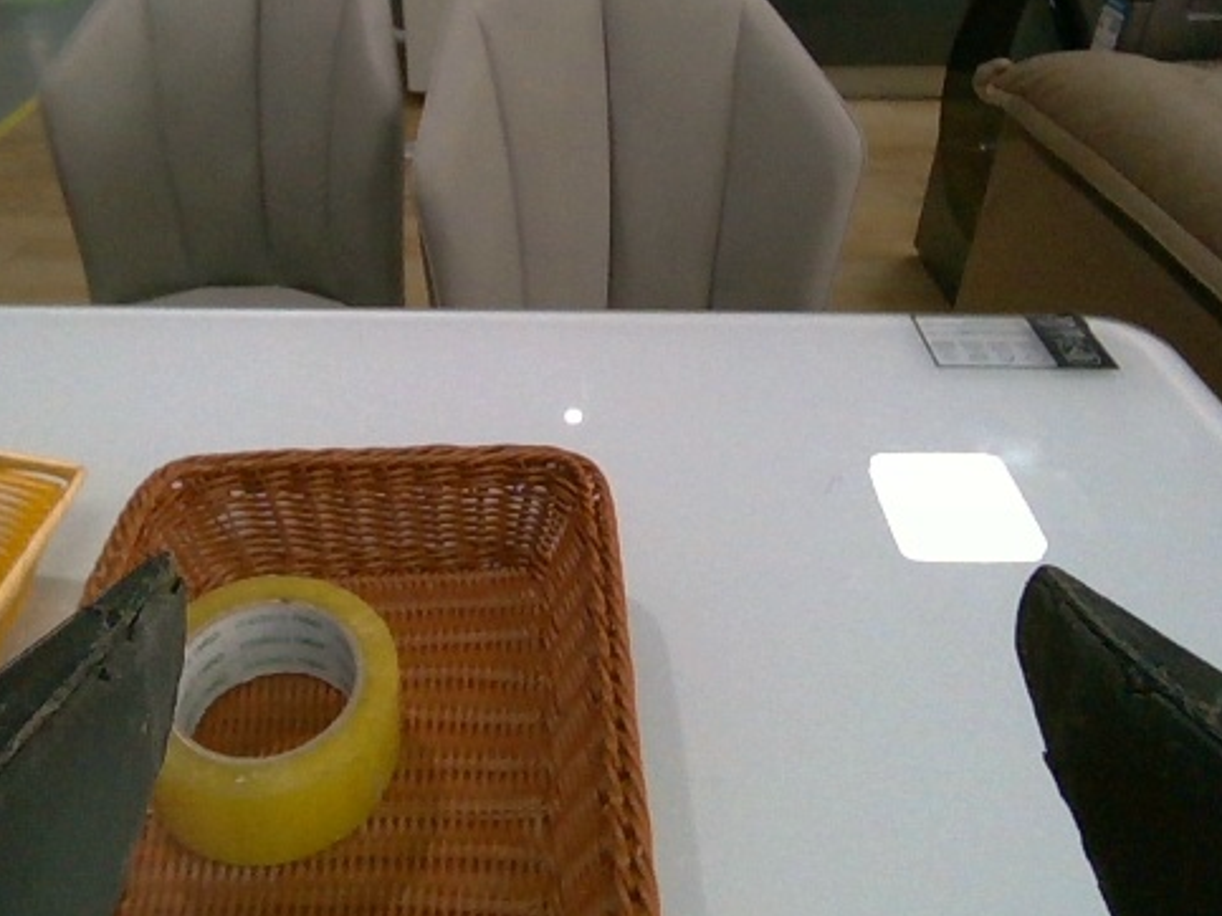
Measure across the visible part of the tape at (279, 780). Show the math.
Physical span ≈ 12.3 cm
Opposite edges: (259, 867), (311, 580)
Span in the image = √((311 - 259)² + (867 - 580)²) = 292 px
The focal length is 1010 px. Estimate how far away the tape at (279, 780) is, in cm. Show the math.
Distance from the camera = focal length · physical span / span in the image = 1010 · 12.3 / 292 = 42.5 cm
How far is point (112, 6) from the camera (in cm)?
118.9
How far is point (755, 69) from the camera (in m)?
1.041
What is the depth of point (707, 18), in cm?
103.8
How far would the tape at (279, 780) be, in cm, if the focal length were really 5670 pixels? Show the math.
Distance from the camera = focal length · physical span / span in the image = 5670 · 12.3 / 292 = 238.8 cm
